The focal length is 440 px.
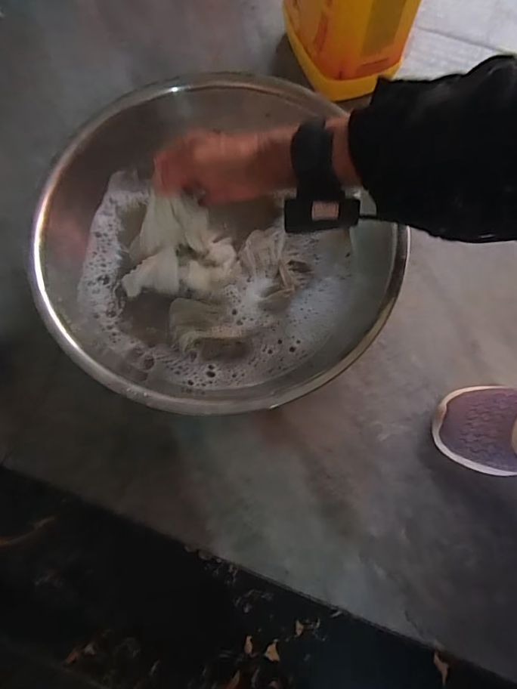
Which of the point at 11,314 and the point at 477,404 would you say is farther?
the point at 11,314

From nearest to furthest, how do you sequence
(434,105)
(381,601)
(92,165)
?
(434,105), (381,601), (92,165)

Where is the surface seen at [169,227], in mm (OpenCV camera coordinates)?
(-97, -128, 474)

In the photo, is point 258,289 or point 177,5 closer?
point 258,289

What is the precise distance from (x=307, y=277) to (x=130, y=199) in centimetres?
24.5

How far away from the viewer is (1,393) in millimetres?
517

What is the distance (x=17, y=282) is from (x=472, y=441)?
574 mm

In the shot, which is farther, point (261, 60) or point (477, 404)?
point (261, 60)

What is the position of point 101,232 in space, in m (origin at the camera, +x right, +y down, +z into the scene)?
(-0.193, -0.138, 0.535)

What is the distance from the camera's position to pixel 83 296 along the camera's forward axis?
504mm

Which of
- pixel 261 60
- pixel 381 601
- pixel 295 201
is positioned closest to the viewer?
pixel 295 201

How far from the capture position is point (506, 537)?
1.557ft

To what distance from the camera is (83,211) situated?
0.525m

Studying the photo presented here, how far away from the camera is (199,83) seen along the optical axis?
1.680 ft

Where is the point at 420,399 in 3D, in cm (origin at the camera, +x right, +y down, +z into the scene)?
(19.2, 6.5, 51.6)

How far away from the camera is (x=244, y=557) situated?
18.41 inches

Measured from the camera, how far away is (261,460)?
0.501m

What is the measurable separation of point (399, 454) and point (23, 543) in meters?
0.427

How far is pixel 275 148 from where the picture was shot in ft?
1.297

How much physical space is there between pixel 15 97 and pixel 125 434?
52.3cm

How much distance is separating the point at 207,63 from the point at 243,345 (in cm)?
45.2

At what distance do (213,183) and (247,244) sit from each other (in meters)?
0.112

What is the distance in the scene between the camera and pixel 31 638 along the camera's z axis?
44.3 cm
